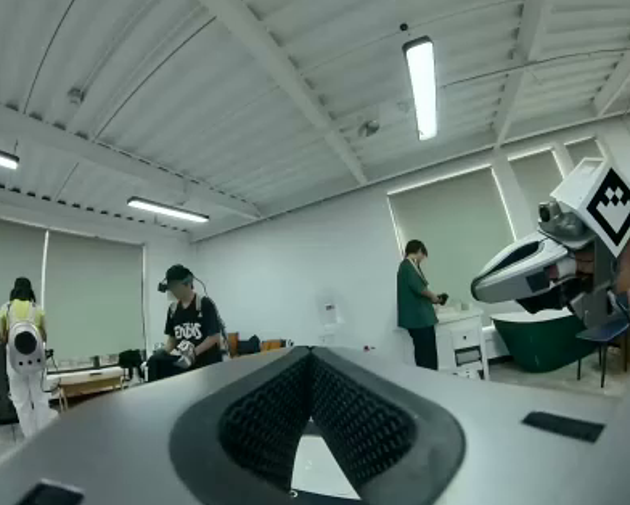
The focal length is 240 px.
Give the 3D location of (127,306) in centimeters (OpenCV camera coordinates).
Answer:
(-349.9, 108.4, 390.8)

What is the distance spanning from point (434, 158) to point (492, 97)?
45.93 inches

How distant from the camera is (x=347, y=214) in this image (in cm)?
382.5

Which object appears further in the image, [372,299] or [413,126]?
[372,299]

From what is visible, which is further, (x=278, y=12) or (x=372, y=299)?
(x=372, y=299)

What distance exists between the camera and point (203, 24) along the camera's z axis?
1.07 meters

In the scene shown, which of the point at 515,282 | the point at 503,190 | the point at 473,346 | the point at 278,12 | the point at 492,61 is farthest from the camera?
the point at 503,190

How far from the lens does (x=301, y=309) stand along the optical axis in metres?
4.00

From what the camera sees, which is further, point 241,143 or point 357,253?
point 357,253

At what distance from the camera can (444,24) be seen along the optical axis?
1239 millimetres

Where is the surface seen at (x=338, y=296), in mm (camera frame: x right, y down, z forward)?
(361, 694, 3767)

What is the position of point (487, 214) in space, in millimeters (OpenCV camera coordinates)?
(2541, -509, 3086)

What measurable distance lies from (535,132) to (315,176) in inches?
133.21

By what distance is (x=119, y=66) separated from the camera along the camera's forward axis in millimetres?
1169

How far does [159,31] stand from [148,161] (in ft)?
5.53

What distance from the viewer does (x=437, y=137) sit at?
288.0cm

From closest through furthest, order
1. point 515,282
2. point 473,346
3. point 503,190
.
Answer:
point 515,282, point 473,346, point 503,190

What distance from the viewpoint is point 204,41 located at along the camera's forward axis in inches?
47.22

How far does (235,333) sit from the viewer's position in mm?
4514

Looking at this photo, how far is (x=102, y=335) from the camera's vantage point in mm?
3365

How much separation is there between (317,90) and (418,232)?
8.115ft

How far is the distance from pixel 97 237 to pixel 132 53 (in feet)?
12.29

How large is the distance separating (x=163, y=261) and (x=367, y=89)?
4.87m
